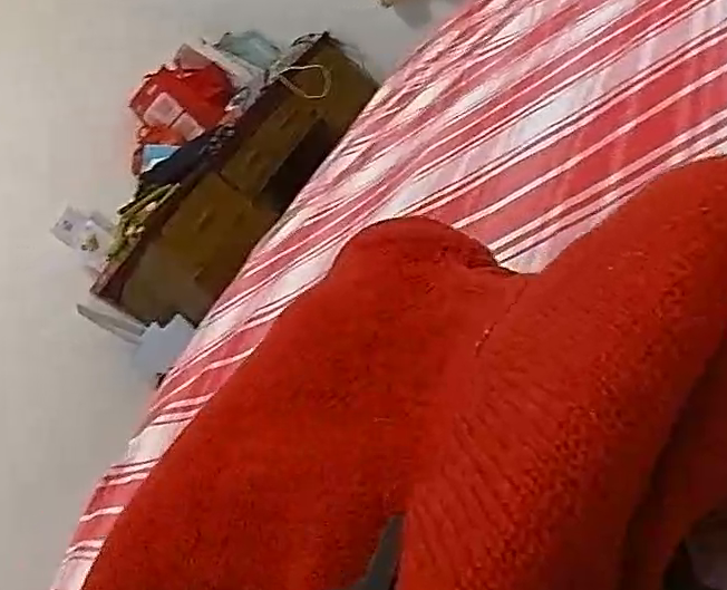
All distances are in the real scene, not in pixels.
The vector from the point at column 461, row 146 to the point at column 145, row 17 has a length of 2.72 m.
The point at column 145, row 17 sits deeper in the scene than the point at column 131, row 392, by 0.42 m.
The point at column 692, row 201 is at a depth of 0.10 m.
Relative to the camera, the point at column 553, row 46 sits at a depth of 0.56 m.
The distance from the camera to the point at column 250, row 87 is 2.58 m.
